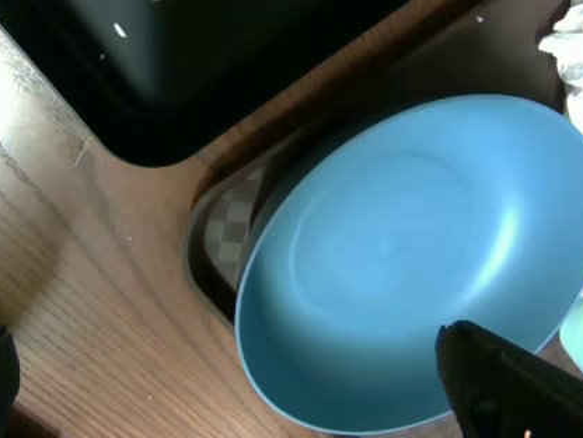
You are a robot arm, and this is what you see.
The distance separating the light-blue bowl at (435, 229) from the fingertips is 21.6 centimetres.
The lateral offset of the black tray at (163, 86) from the gripper fingertips is 2.8 centimetres to the left.
